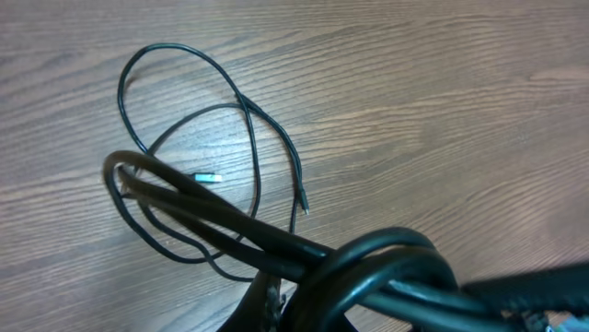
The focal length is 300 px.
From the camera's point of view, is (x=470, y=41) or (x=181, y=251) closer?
(x=181, y=251)

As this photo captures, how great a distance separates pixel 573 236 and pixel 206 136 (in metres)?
0.654

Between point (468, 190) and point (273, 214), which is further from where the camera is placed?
point (468, 190)

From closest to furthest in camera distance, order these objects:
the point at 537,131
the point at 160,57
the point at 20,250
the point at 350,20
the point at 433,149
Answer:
the point at 20,250 → the point at 160,57 → the point at 350,20 → the point at 433,149 → the point at 537,131

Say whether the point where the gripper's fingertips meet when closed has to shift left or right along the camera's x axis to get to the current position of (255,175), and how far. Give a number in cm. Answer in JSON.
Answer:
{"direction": "left", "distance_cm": 4.6}

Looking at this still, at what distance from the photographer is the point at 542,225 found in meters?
0.510

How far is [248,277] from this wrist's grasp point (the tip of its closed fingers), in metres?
0.266

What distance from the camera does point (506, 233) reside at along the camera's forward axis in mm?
480

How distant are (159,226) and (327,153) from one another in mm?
212

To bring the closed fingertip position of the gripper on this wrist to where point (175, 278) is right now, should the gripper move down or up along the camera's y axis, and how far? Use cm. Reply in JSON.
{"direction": "down", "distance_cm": 8.3}

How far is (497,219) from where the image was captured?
18.74 inches

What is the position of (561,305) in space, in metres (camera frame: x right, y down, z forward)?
(0.055, 0.028, 0.061)

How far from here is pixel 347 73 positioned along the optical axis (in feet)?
1.336

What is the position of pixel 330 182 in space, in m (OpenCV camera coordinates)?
(0.045, 0.020, 0.383)

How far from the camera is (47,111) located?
0.947 feet

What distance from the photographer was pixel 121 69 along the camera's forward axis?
314mm

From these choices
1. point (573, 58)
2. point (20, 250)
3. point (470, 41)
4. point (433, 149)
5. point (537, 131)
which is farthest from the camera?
point (573, 58)

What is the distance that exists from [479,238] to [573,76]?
40.5 cm

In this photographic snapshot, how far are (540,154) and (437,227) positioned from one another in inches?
10.66

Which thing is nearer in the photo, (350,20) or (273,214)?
(273,214)

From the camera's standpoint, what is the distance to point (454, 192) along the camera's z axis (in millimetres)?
451

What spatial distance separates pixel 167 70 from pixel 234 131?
0.098 metres

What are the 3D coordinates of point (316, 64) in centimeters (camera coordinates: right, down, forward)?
(2.7, -13.4, 39.2)

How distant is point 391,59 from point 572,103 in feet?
1.377

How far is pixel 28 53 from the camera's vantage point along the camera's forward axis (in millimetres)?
288

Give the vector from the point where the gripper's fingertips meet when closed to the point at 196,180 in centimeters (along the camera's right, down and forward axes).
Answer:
(-10.7, -1.9, 23.0)

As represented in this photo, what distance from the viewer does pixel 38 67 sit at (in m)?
0.289
